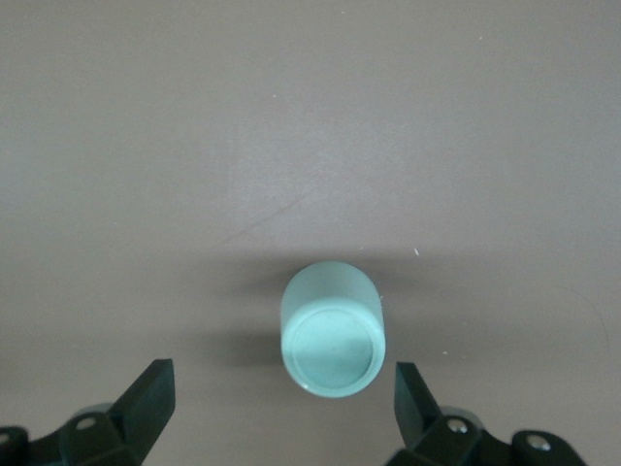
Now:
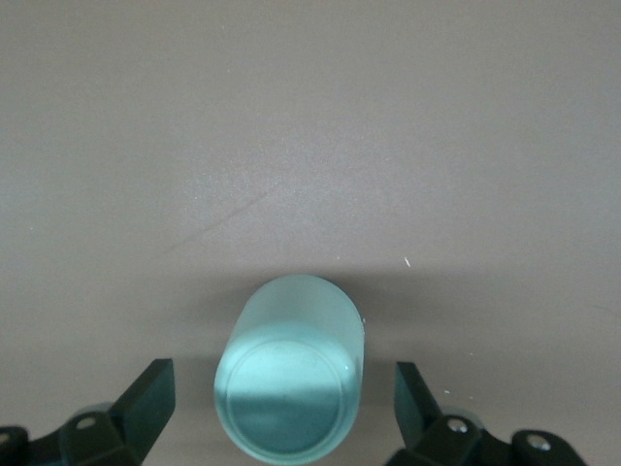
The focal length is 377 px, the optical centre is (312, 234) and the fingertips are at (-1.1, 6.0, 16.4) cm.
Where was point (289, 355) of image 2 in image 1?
[337, 320]
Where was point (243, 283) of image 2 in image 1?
[285, 268]
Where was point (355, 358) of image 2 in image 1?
[381, 324]
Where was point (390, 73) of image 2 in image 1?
[405, 98]
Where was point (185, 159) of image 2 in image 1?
[239, 168]
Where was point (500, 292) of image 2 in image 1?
[489, 276]
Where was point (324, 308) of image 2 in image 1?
[357, 287]
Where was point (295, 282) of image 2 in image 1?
[332, 267]
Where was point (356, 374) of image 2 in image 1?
[383, 334]
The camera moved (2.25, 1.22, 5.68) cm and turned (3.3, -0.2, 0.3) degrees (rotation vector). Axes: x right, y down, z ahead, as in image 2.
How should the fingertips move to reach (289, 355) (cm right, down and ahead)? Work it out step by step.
Same point in image 1: (337, 320)
Lens distortion: small
Without the rotation = (337, 320) rotated by (-3.3, 0.2, -0.3) degrees = (339, 343)
Shift in x = 339 - 289 = 50 px
Pixels from centre = 339 - 312 = 27 px
Depth = (focal length · move right - pixels from centre · move ahead) / shift = (377 · 2.25 - 27 · 5.68) / 50 = (848.25 - 153.36) / 50 = 694.89 / 50 = 13.9 cm
Right of the camera = (x - centre x) · depth / focal length = (289 - 312) · 13.9 / 377 = -0.8 cm
Down from the camera = (y - centre y) · depth / focal length = (355 - 234) · 13.9 / 377 = 4.5 cm
From the fingertips = (right, down, depth) - fingertips = (-0.8, 4.5, 13.9) - (-1.1, 6.0, 16.4) = (0.3, -1.5, -2.5) cm
Would closing now pinch that exact spot? maybe
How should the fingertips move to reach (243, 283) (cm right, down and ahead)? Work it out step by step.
Same point in image 1: (285, 268)
Lens distortion: small
Without the rotation = (285, 268) rotated by (-3.3, 0.2, -0.3) degrees = (286, 290)
Shift in x = 286 - 243 = 43 px
Pixels from centre = 286 - 312 = -26 px
Depth = (focal length · move right - pixels from centre · move ahead) / shift = (377 · 2.25 - (-26) · 5.68) / 43 = (848.25 - (-147.68)) / 43 = 995.93 / 43 = 23.2 cm
Right of the camera = (x - centre x) · depth / focal length = (243 - 312) · 23.2 / 377 = -4.2 cm
Down from the camera = (y - centre y) · depth / focal length = (283 - 234) · 23.2 / 377 = 3.0 cm
From the fingertips = (right, down, depth) - fingertips = (-4.2, 3.0, 23.2) - (-1.1, 6.0, 16.4) = (-3.1, -3.0, 6.8) cm
Would closing now pinch that exact spot? no
